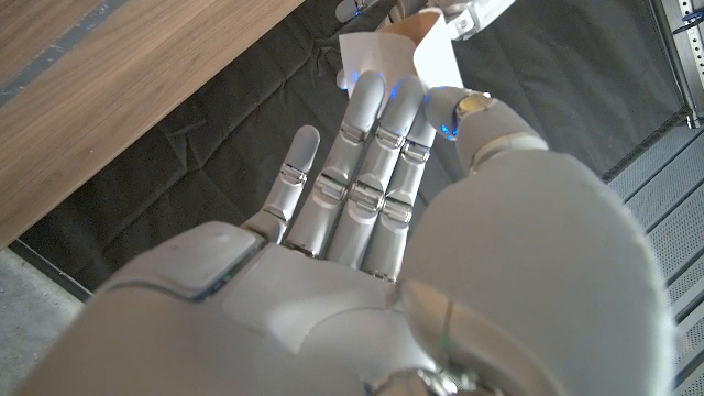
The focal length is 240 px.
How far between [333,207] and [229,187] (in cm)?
57.2

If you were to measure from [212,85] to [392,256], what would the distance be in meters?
0.633

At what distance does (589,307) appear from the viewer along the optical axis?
4.4cm

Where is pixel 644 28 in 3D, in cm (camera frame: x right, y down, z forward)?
(77.0, -44.2, 65.4)

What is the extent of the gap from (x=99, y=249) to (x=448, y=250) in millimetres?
815

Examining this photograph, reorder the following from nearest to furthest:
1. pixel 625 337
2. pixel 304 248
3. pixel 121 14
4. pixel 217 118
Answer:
pixel 625 337 → pixel 304 248 → pixel 121 14 → pixel 217 118

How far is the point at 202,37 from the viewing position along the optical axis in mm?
403

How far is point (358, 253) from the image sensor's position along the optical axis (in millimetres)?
111

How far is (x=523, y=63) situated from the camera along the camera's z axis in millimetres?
627

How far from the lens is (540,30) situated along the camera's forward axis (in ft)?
2.038

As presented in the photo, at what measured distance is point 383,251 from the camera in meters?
0.115

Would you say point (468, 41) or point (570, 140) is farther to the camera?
point (570, 140)

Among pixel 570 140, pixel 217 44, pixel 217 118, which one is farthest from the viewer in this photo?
pixel 570 140

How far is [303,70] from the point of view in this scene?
585 millimetres

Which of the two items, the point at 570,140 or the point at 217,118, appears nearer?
the point at 217,118

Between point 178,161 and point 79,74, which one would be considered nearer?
point 79,74

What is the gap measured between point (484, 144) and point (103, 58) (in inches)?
18.19

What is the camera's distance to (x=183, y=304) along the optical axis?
0.170 feet

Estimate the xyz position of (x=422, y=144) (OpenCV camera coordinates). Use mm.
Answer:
(33, -28, 120)

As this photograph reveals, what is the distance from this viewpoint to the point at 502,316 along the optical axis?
0.045 m

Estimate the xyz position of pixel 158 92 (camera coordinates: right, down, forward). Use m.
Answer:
(-0.355, -0.189, 0.439)

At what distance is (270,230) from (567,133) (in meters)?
0.853

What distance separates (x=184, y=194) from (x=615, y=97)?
3.798 ft
